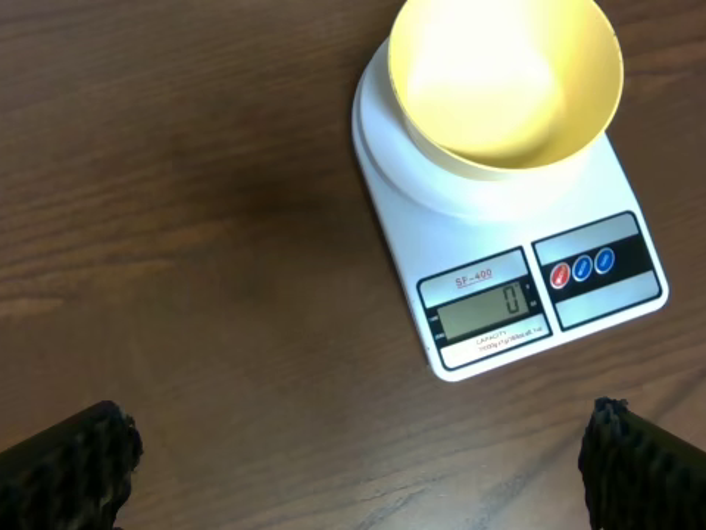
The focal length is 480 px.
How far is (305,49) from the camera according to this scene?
33.1cm

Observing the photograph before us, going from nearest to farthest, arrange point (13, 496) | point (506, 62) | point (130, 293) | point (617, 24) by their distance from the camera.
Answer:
point (13, 496)
point (506, 62)
point (130, 293)
point (617, 24)

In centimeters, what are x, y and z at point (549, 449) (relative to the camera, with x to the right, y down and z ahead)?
(11.6, 10.9, 27.7)

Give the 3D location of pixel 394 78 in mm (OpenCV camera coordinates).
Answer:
(21, -92, 236)

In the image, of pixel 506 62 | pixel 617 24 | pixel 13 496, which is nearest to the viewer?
pixel 13 496

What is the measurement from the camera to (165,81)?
32.7 cm

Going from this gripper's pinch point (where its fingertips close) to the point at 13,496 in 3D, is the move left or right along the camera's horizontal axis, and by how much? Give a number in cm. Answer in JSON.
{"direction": "left", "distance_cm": 4.7}

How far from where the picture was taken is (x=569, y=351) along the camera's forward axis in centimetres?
28.8

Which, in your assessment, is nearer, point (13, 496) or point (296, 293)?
point (13, 496)

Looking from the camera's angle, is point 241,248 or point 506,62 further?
point 241,248

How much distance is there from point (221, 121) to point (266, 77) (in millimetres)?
44

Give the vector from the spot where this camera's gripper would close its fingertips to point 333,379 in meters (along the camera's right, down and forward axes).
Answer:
(-0.013, 0.034, 0.191)

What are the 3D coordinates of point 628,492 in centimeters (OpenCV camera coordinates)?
(4.8, 3.9, 8.1)

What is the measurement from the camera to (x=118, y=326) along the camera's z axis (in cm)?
29.3

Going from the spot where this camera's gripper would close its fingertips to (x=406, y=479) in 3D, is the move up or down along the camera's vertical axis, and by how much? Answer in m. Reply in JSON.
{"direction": "down", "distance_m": 0.090}

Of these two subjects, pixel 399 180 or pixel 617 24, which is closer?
pixel 399 180

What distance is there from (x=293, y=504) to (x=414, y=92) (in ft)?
0.80

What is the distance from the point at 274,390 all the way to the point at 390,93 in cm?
18.7

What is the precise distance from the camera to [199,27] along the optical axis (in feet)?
1.10

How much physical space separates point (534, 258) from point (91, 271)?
0.27 metres

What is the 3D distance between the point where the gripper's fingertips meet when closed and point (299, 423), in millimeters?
198

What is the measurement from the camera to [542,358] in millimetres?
287

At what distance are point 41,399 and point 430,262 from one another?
24.3 centimetres

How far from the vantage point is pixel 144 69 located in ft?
1.08

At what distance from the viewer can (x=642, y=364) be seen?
0.29 m

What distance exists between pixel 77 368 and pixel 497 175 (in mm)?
265

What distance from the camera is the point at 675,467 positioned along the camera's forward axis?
7.0 cm
